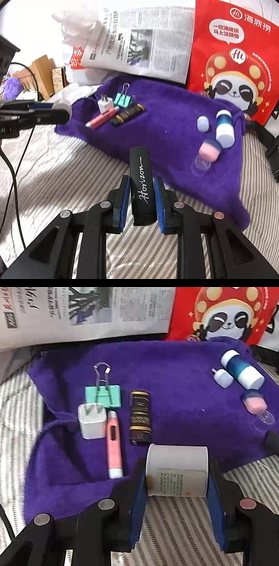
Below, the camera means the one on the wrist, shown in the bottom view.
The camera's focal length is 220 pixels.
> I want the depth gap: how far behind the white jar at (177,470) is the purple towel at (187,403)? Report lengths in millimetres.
About 177 millimetres
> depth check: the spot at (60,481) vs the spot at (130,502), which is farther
The spot at (60,481)
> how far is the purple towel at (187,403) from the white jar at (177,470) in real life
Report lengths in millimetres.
About 190 millimetres
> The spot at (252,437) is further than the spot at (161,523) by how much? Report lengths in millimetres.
About 69 millimetres
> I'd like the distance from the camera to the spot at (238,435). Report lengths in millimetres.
About 256 millimetres
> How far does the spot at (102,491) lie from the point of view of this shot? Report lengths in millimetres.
About 169 millimetres
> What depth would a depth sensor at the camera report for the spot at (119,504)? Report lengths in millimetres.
About 84 millimetres
